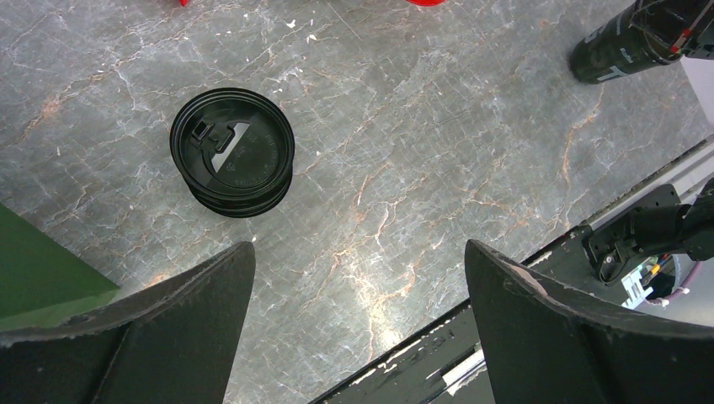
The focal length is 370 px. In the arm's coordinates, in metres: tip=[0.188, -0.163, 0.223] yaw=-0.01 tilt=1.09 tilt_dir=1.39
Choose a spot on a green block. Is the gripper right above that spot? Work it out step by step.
Green block: at (53, 288)
Where the gripper would land: (290, 260)
Gap right in the picture ≈ -0.150 m
Gap up in the picture ≈ -0.018 m
Picture right, in the arm's axes = (cos(yaw), sin(yaw)) = (cos(-0.01), sin(-0.01)) = (1.000, -0.010)
Picture up, in the arm's axes = (-sin(yaw), cos(yaw)) = (0.010, 1.000)
Move = gap right * picture right + gap up * picture up = -0.150 * (1.000, -0.010) + (-0.018) * (0.010, 1.000) = (-0.150, -0.016) m
Goal = tip + move = (0.188, -0.163) + (-0.150, -0.016) = (0.038, -0.179) m
Distance to move = sqrt((-0.150)^2 + (-0.016)^2) = 0.151 m
Lined up (within 0.02 m)? 0.151 >= 0.02, so no
